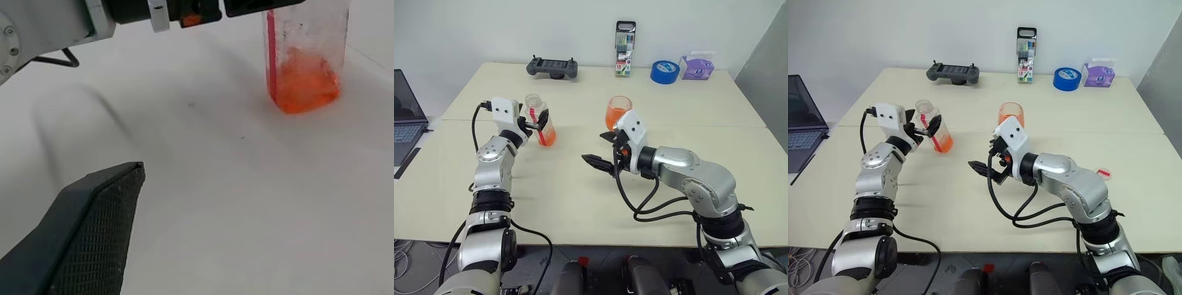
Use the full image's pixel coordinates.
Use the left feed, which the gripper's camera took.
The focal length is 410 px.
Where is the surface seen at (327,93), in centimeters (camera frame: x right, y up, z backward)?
(10.7, 4.4, -31.9)

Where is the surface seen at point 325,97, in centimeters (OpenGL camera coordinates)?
(10.6, 4.1, -32.1)

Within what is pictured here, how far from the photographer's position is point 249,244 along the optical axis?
243 mm

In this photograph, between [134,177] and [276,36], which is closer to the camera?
[134,177]

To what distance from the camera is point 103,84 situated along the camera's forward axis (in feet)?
1.267

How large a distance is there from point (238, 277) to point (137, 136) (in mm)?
147

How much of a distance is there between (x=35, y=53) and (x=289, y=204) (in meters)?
0.182

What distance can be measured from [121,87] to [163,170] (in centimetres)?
11.8

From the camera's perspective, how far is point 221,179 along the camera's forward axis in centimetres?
28.4

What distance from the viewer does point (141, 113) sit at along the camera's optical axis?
0.349m

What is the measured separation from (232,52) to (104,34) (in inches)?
6.48

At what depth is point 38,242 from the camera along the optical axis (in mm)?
68

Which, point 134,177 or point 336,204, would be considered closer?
point 134,177

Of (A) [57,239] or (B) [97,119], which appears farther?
(B) [97,119]

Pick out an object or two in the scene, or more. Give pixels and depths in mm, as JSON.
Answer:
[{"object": "drink", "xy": [304, 89], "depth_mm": 314}]

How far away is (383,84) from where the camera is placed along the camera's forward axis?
0.328 metres

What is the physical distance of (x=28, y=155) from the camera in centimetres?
33.3

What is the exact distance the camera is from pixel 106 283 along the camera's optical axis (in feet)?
0.257
